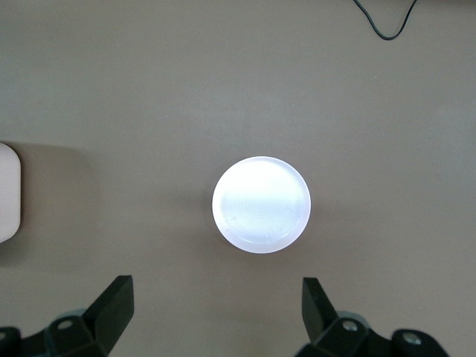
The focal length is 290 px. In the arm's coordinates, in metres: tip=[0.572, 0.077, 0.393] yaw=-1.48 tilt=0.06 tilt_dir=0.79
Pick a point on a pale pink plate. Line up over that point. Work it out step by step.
Pale pink plate: at (262, 205)
Where the gripper would land: (240, 197)
Gap right in the image ≈ 0.043 m
Gap up in the image ≈ -0.016 m
Image right, in the arm's axes = (cos(yaw), sin(yaw)) = (cos(-1.48), sin(-1.48)) = (0.091, -0.996)
Image up, in the arm's axes = (-sin(yaw), cos(yaw)) = (0.996, 0.091)
Move = gap right × image right + gap up × image up = 0.043 × (0.091, -0.996) + (-0.016) × (0.996, 0.091) = (-0.012, -0.044) m
New position = tip + move = (0.572, 0.077) + (-0.012, -0.044) = (0.560, 0.033) m
Length of the move = √((-0.012)² + (-0.044)²) = 0.046 m
Lined up before the move (within 0.02 m)? 0.046 ≥ 0.02, so no
